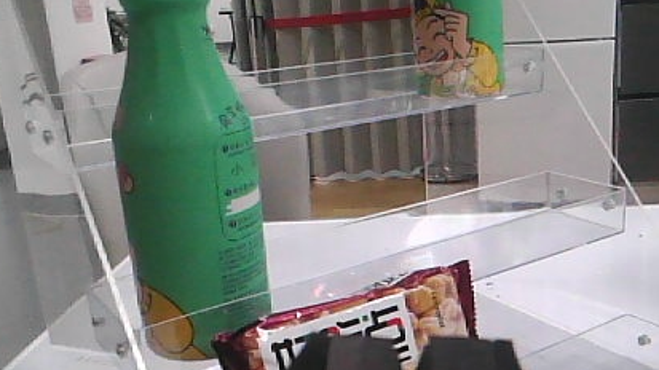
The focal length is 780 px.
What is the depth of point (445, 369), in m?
0.103
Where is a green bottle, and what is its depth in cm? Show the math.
Location: (181, 129)
Edges: (113, 148), (251, 128)
Size in the image = sqrt((251 - 113)**2 + (148 - 128)**2) = 139 px
Actual size ~ 6.3 cm
Distance from the camera = focal length * actual size / size in the image = 780 * 6.3 / 139 = 35.4 cm
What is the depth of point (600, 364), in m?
0.571
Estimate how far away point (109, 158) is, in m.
0.396
